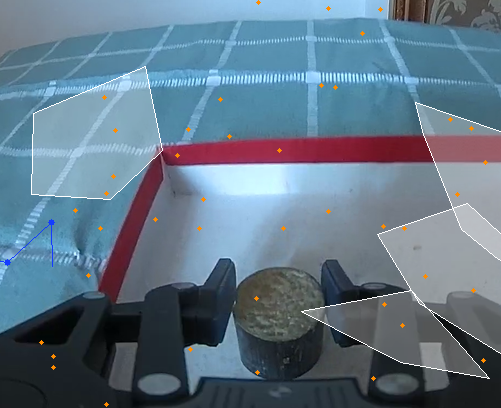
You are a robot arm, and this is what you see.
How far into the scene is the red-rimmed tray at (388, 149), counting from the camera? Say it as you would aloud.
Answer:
Nine inches.
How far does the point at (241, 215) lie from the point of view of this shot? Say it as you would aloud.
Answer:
Nine inches.
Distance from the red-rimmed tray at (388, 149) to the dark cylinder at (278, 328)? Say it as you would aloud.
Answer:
Five inches.
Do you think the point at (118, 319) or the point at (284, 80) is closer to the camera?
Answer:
The point at (118, 319).
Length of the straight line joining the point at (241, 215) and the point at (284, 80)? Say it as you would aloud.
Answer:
Seven inches.
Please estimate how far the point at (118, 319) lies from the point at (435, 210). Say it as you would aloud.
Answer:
Seven inches.
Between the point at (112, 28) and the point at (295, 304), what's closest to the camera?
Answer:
The point at (295, 304).
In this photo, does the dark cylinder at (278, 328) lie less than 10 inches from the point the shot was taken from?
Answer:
Yes.
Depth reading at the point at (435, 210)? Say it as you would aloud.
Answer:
Eight inches.
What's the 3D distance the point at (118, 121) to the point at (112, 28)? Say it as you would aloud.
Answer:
Eighteen inches.
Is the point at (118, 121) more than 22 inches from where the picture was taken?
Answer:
No.
